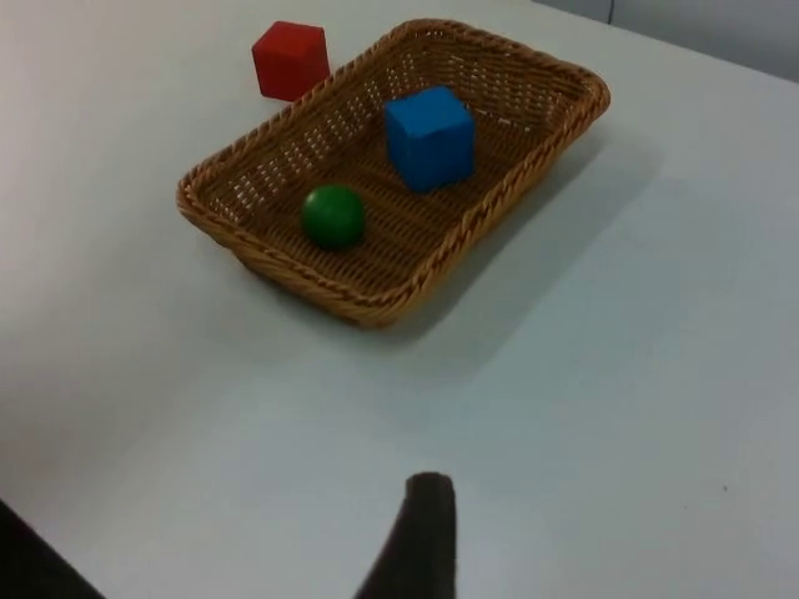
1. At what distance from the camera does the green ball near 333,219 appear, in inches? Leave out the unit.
20.3
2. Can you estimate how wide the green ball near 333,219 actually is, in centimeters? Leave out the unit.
4.2
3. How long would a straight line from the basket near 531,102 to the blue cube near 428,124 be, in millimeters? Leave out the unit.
116
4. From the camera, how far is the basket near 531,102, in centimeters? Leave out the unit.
61.7
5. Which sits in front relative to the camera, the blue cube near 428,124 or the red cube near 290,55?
blue cube
